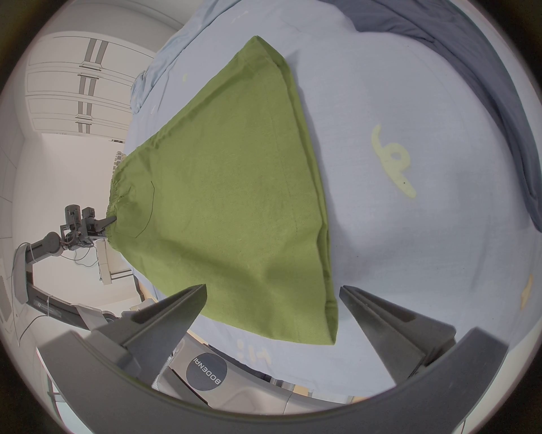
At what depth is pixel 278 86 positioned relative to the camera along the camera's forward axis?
0.110 metres

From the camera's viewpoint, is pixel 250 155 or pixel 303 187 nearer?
pixel 303 187

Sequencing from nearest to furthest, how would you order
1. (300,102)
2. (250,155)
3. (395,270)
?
(395,270)
(300,102)
(250,155)

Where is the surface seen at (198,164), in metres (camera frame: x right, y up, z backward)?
(-0.088, 0.065, -0.162)

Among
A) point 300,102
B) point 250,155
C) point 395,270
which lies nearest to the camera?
point 395,270

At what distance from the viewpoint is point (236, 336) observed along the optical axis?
0.488 feet

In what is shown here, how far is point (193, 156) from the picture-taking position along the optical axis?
0.544 ft

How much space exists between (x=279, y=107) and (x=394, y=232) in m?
0.135

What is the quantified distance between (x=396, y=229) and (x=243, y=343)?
0.199 m

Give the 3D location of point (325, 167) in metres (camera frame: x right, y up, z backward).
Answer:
(0.039, 0.035, -0.098)

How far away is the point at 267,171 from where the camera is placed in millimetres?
120

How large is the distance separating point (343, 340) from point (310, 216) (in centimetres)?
10.7

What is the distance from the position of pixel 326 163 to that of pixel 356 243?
6.0 cm

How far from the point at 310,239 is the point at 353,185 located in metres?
0.047

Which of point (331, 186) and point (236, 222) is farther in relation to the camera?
point (236, 222)

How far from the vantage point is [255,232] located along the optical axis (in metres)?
0.126

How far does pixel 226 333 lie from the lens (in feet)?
0.518

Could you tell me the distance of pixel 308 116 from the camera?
0.102m

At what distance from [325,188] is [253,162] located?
0.068m

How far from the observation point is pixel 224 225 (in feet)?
0.471

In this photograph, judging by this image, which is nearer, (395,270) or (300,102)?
(395,270)

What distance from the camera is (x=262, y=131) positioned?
0.123 m

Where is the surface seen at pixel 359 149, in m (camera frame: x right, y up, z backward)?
(0.061, 0.047, -0.085)
